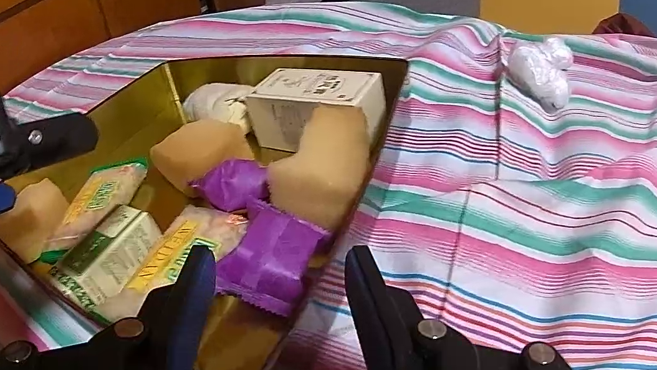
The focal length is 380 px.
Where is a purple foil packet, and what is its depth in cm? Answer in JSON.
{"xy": [264, 269], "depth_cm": 17.5}
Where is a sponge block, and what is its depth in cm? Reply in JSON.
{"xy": [199, 146], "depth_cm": 28.4}
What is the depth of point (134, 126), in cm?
39.2
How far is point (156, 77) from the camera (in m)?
0.409
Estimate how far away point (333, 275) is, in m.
0.154
